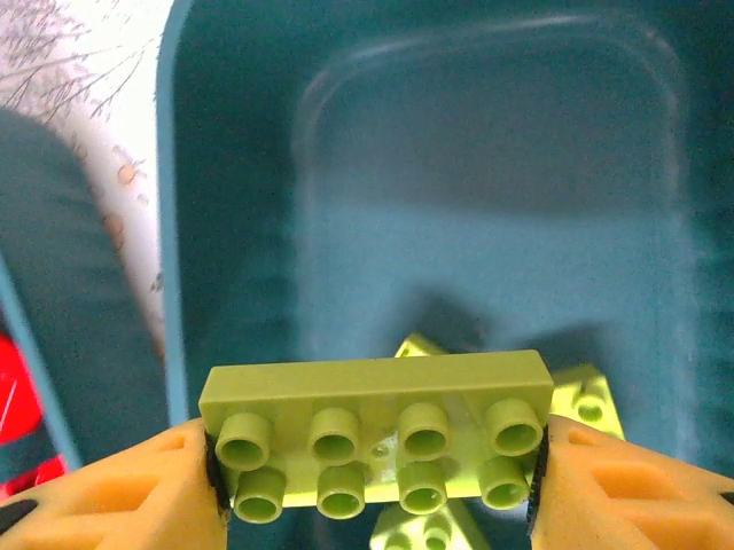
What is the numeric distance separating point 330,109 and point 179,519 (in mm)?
143

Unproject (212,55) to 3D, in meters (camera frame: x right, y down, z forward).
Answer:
(-0.044, -0.062, 0.125)

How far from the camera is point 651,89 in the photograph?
14.6 cm

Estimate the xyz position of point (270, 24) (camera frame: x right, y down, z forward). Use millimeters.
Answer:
(-31, -76, 136)

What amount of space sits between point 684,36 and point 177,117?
0.15 m

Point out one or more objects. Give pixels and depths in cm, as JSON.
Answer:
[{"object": "light green two-by-four lego", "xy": [379, 440], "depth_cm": 8.4}, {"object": "dark teal container", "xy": [231, 229], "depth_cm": 13.8}]

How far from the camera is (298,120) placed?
0.552ft

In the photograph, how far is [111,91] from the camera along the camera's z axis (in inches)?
7.81

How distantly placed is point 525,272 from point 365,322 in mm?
61

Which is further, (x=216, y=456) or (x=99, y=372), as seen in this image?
(x=99, y=372)

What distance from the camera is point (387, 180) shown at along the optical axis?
0.17 m

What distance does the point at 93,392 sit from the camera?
147mm

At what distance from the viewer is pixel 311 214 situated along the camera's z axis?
0.17 meters

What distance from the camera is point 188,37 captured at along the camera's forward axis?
0.381 ft

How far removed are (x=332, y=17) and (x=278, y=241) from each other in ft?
0.25

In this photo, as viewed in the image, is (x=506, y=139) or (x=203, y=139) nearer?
(x=203, y=139)

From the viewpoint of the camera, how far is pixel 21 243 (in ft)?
0.47

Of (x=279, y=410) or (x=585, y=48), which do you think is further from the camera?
(x=585, y=48)
